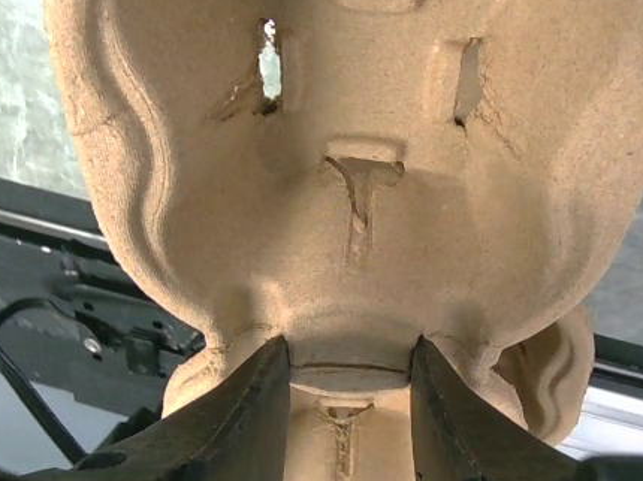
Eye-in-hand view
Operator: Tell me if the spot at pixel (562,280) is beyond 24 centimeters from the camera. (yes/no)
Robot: No.
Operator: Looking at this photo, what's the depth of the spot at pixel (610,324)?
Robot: 26.3 centimeters.
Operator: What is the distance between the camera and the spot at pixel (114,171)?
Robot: 11.4 centimeters.
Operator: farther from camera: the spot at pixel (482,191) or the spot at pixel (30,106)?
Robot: The spot at pixel (30,106).
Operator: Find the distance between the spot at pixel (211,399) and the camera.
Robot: 10.1 centimeters.
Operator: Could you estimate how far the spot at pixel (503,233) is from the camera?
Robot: 13.3 centimeters.
